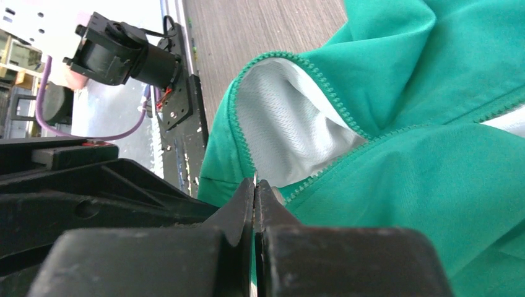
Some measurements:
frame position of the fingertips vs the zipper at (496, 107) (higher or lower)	lower
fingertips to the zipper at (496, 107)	5.7 inches
